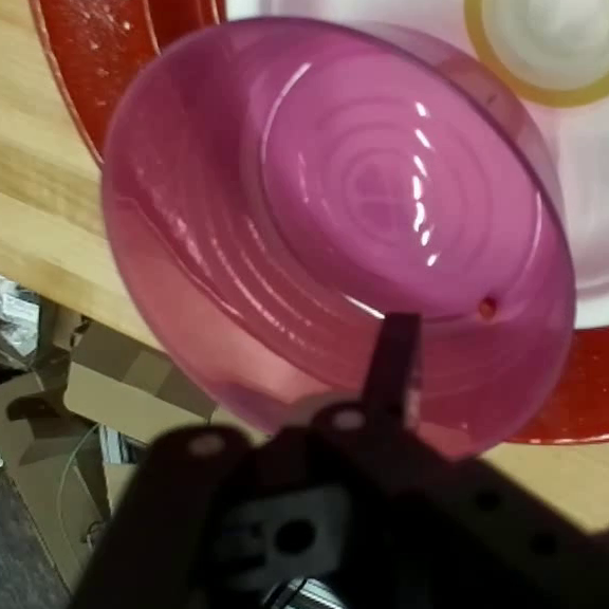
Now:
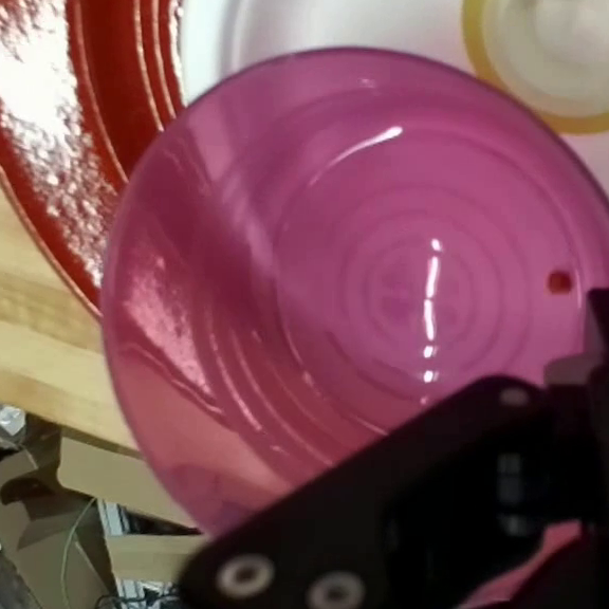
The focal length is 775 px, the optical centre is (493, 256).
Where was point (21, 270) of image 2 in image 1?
[63, 160]
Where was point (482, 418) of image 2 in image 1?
on the gripper
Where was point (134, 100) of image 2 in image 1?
out of view
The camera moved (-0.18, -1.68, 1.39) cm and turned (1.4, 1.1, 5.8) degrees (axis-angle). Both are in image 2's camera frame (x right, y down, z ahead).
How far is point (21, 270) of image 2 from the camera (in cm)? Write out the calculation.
In image 1: (63, 160)
Lens distortion: small
With the camera's turn undone = (63, 160) rotated by (-1.4, -1.1, -5.8) degrees = (38, 223)
Parallax in y = 223 − 270 = -47 px
Pixels from centre = 223 − 256 = -33 px
Depth = (focal length × move down − pixels from centre × move ahead) ÷ parallax = (775 × (-1.68) − (-33) × 1.39) ÷ (-47) = (-1302 − (-45.87)) ÷ (-47) = -1256.13 ÷ (-47) = 26.7 cm
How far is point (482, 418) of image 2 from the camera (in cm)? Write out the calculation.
In image 1: it moves with the camera, so can't triangulate
Depth ≈ 11.3 cm
